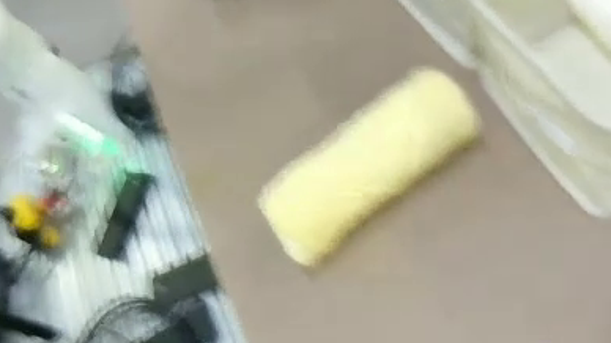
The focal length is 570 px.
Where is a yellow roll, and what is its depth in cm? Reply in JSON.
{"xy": [422, 120], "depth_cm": 52.3}
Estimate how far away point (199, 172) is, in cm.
66.9
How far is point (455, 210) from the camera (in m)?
0.55
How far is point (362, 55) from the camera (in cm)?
66.7
